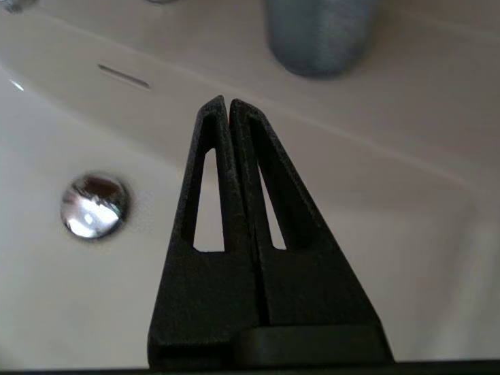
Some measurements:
1. What's the minimum gripper opening that fits around the chrome drain plug? In meters, please. Reply in plain English.
About 0.067 m, judging by the image.
